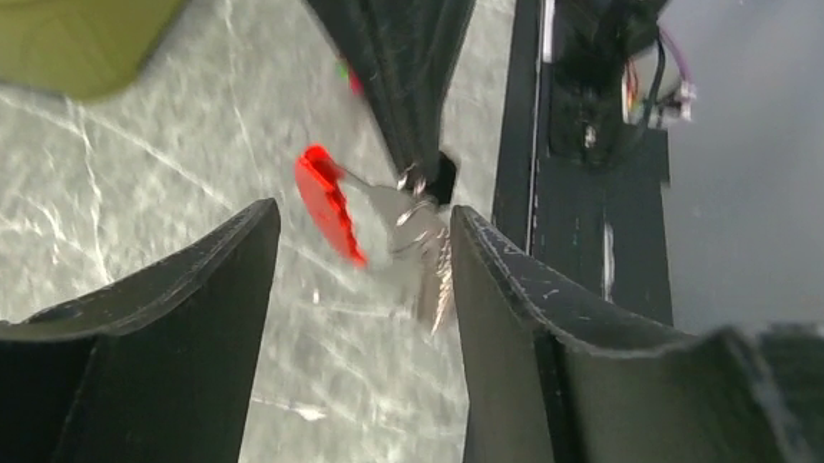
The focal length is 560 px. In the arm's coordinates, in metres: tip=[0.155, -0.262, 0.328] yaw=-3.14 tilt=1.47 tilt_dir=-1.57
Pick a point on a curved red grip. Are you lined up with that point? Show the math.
Curved red grip: pixel (318, 175)
Where the gripper would land if lowered vertically: (380, 412)
Error right in the picture ≈ -0.023 m
Error up in the picture ≈ 0.055 m
Picture right, in the arm's axes = (cos(yaw), sin(yaw)) = (cos(-3.14), sin(-3.14)) = (-1.000, -0.002)
Picture up, in the arm's axes = (-sin(yaw), cos(yaw)) = (0.002, -1.000)
Move = error right × picture right + error up × picture up = -0.023 × (-1.000, -0.002) + 0.055 × (0.002, -1.000) = (0.023, -0.055) m
Target = tip + move = (0.155, -0.262) + (0.023, -0.055) = (0.178, -0.317) m
Length of the move = √(0.023² + (-0.055)²) = 0.060 m
Lined up (within 0.02 m)? 0.060 ≥ 0.02, so no
